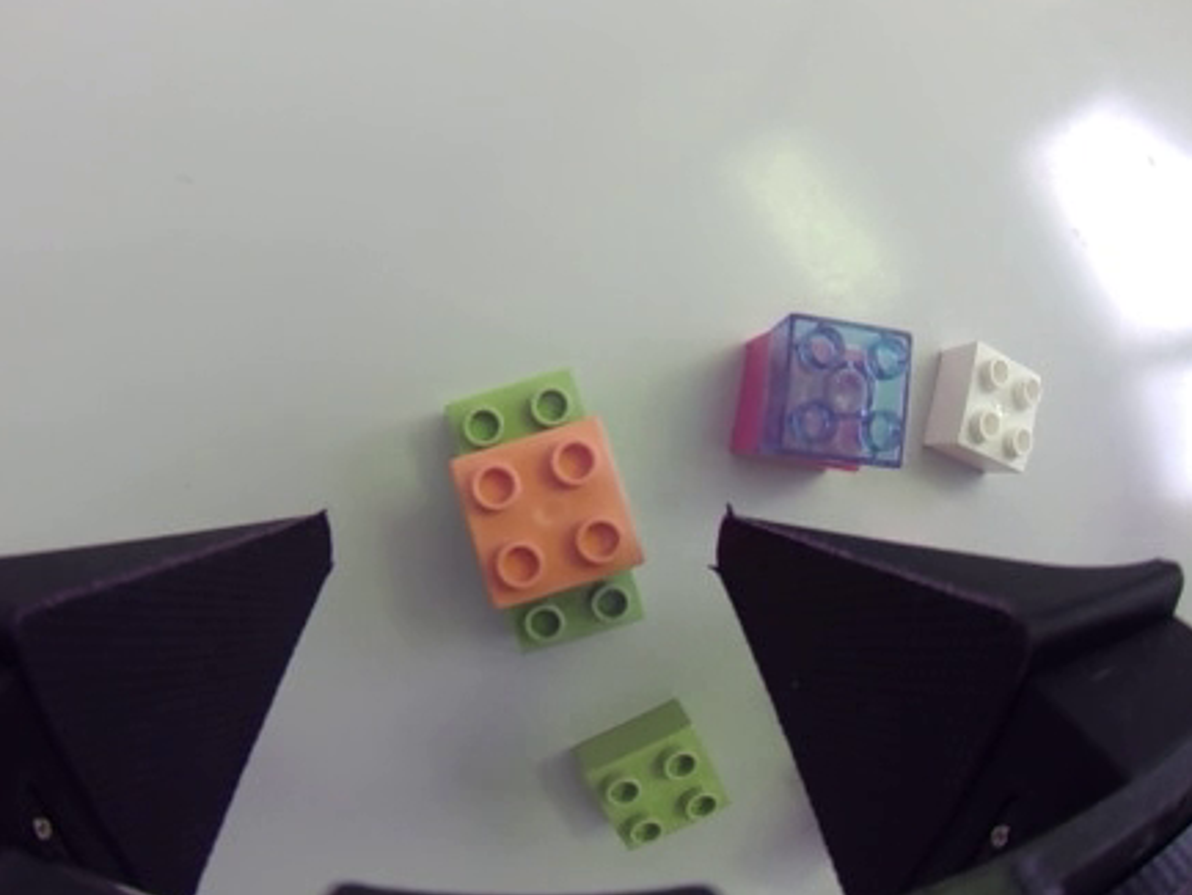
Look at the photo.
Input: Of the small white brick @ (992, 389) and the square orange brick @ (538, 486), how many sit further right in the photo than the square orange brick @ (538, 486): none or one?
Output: one
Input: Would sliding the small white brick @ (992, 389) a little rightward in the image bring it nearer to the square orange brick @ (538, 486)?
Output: no
